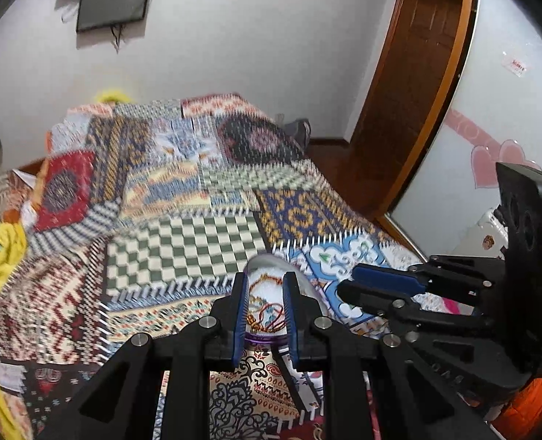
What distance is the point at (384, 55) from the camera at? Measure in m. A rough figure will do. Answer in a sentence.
The estimated depth of the point at (384, 55) from the camera is 1.43 meters.

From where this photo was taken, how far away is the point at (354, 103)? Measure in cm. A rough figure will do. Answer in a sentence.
Measured from the camera, the point at (354, 103) is 191 centimeters away.

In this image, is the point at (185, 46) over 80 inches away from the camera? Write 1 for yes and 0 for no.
0

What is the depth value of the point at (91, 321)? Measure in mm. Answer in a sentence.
Looking through the camera, the point at (91, 321) is about 161 millimeters away.

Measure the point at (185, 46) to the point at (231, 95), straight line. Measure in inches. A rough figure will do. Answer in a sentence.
The real-world distance between the point at (185, 46) and the point at (231, 95) is approximately 27 inches.

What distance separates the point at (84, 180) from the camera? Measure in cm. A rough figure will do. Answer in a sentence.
The point at (84, 180) has a depth from the camera of 38 centimeters.

